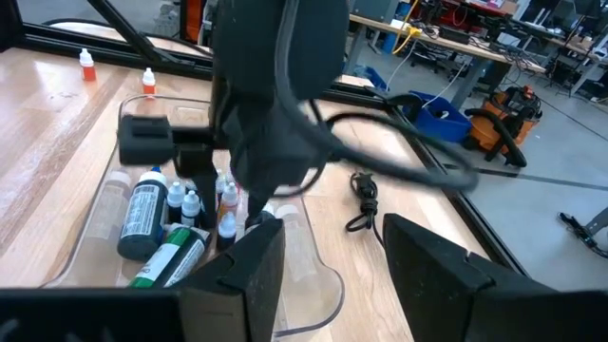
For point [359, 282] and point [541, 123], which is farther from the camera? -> point [541, 123]
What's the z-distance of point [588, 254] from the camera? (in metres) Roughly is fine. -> 1.9
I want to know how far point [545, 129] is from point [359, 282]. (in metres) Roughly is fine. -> 4.5
